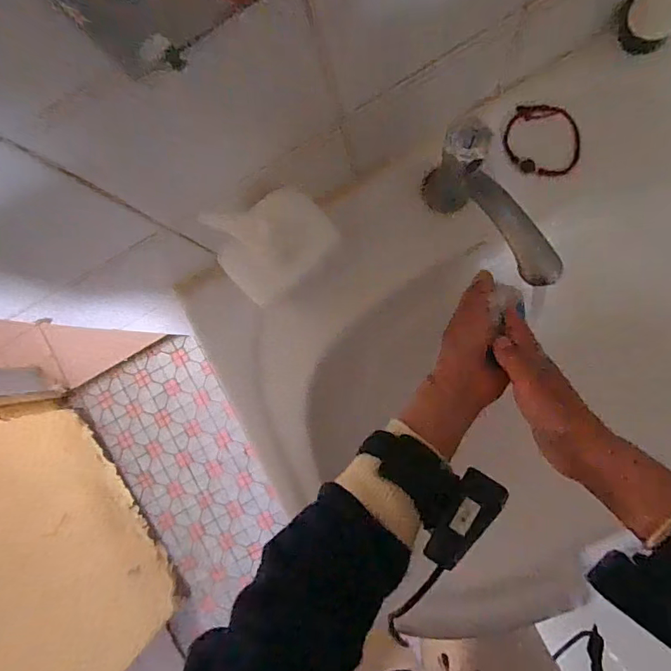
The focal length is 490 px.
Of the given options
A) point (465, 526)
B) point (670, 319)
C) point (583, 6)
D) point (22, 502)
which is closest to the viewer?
point (465, 526)

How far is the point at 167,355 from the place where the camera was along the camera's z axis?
130.0 centimetres

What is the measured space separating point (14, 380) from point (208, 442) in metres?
0.570

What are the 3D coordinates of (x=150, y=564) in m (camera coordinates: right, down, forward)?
(-0.462, 0.572, 1.212)

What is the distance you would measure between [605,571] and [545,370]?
0.140m

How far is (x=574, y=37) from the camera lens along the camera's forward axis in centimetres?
43.9

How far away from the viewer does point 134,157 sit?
397 mm

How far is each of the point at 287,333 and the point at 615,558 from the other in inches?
12.51

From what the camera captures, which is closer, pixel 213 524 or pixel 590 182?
pixel 590 182

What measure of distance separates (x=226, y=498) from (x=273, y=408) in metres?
0.896

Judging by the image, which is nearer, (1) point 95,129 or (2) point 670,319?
(1) point 95,129

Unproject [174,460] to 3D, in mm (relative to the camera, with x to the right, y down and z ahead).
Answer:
(-428, 332, 1285)

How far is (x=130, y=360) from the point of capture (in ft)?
4.289

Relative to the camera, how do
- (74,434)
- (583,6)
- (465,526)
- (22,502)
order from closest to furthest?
1. (465,526)
2. (583,6)
3. (22,502)
4. (74,434)

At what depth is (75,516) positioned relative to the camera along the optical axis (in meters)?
1.114

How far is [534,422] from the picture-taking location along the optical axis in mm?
352

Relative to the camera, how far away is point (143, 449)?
129.7 cm

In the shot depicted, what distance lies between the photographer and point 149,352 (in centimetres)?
129.8

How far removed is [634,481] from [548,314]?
24.8 centimetres

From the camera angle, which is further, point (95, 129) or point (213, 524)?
point (213, 524)

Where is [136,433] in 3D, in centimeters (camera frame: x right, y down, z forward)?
(-53.4, 26.2, 129.8)

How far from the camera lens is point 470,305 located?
40.9 centimetres

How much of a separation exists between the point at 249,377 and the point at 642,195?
1.389 ft
